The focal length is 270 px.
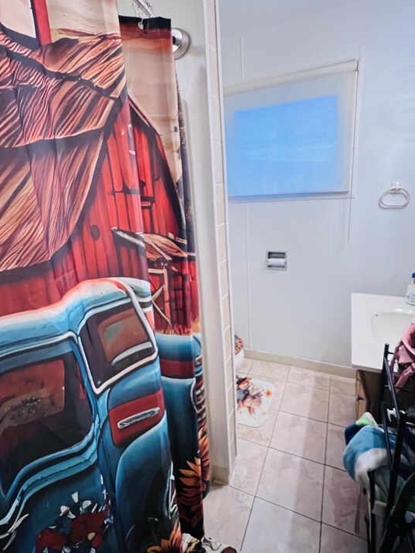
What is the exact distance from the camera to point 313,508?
1.36 meters

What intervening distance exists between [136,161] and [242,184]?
1.39 meters

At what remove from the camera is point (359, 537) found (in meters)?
1.24

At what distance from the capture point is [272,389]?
84.2 inches

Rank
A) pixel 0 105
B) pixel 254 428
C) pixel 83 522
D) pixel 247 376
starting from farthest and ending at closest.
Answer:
pixel 247 376 > pixel 254 428 > pixel 83 522 > pixel 0 105

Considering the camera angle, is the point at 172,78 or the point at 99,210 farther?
the point at 172,78

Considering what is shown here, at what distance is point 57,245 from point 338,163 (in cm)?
179

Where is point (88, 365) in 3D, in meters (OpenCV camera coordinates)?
(-0.29, 0.21, 0.67)

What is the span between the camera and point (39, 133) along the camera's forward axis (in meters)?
0.52

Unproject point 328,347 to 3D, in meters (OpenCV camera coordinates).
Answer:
(0.94, 0.54, 2.17)

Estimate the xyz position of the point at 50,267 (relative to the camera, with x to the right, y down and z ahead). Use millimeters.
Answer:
(-305, -19, 527)

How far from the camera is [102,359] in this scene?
719 mm

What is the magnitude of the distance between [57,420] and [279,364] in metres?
2.09

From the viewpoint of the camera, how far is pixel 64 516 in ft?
2.06

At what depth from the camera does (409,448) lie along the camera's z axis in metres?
0.87

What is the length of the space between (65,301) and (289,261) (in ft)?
5.84

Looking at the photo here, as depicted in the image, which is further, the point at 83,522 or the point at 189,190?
the point at 189,190

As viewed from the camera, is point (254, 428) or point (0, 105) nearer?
point (0, 105)

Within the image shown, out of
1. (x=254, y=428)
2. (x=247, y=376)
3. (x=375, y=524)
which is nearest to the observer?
(x=375, y=524)

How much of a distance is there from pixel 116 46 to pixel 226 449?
1669mm

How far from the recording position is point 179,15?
0.93m

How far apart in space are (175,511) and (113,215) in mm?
943

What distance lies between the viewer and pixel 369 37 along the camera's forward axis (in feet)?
4.99
